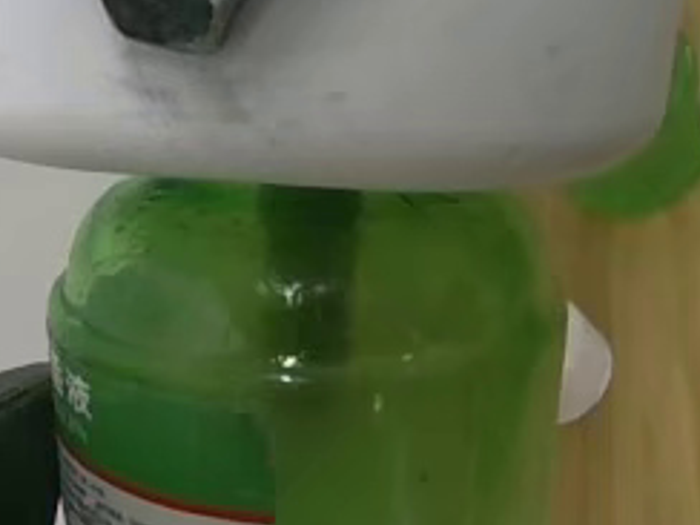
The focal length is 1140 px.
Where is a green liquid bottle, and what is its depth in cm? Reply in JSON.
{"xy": [302, 414], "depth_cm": 8.6}
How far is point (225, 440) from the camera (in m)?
0.087
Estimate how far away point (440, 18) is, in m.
0.062
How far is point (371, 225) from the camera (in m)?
0.086
